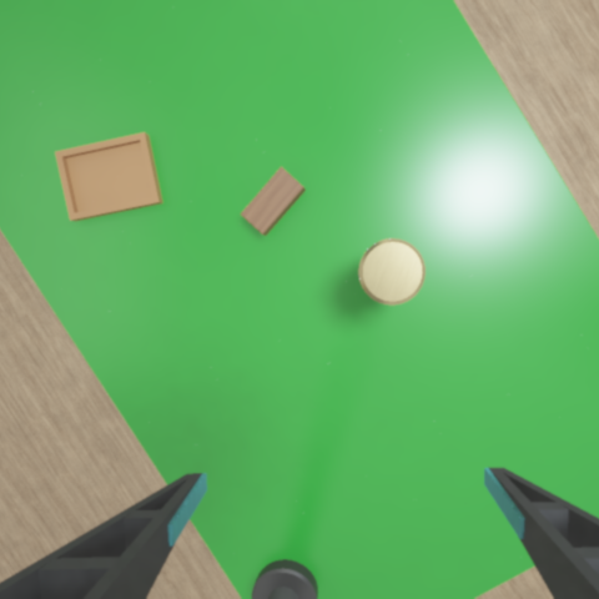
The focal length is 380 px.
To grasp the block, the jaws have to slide left.
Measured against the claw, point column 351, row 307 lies right.
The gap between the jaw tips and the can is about 29.1 cm.
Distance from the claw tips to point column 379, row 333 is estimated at 40.7 cm.
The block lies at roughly 47.9 cm from the camera.
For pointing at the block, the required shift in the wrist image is up.
